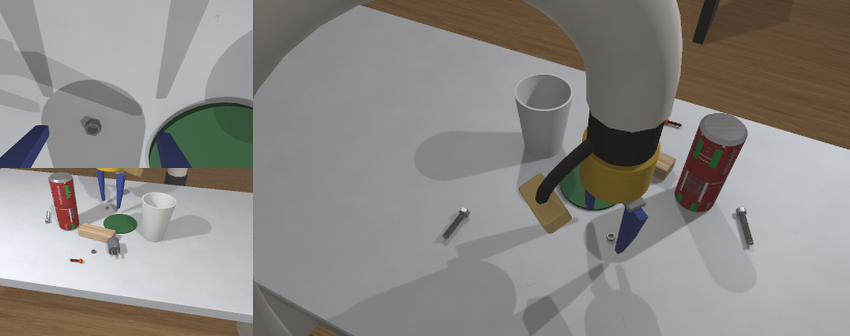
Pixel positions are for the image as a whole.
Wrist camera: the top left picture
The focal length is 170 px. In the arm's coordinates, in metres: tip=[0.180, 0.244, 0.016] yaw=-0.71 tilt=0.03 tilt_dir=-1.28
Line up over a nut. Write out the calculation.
Nut: at (92, 130)
Spot straight below the gripper: (104, 115)
Offset right in the picture ≈ -0.008 m
Offset up in the picture ≈ -0.011 m
Picture right, in the arm's axes = (cos(yaw), sin(yaw)) = (cos(-0.71), sin(-0.71)) = (0.758, -0.652)
Picture up, in the arm's axes = (-sin(yaw), cos(yaw)) = (0.652, 0.758)
Move = offset right × picture right + offset up × picture up = -0.008 × (0.758, -0.652) + (-0.011) × (0.652, 0.758) = (-0.013, -0.003) m
New position = tip + move = (0.180, 0.244) + (-0.013, -0.003) = (0.167, 0.241) m
Length of the move = √((-0.013)² + (-0.003)²) = 0.013 m
Already lined up (within 0.02 m)? 0.013 < 0.02, so yes
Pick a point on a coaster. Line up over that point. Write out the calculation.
Coaster: at (221, 142)
Spot straight below the gripper: (104, 115)
Offset right in the picture ≈ 0.080 m
Offset up in the picture ≈ -0.015 m
Picture right, in the arm's axes = (cos(yaw), sin(yaw)) = (cos(-0.71), sin(-0.71)) = (0.758, -0.652)
Picture up, in the arm's axes = (-sin(yaw), cos(yaw)) = (0.652, 0.758)
Move = offset right × picture right + offset up × picture up = 0.080 × (0.758, -0.652) + (-0.015) × (0.652, 0.758) = (0.051, -0.064) m
New position = tip + move = (0.180, 0.244) + (0.051, -0.064) = (0.231, 0.180) m
Length of the move = √(0.051² + (-0.064)²) = 0.082 m
Already lined up (within 0.02 m)? 0.082 ≥ 0.02, so no
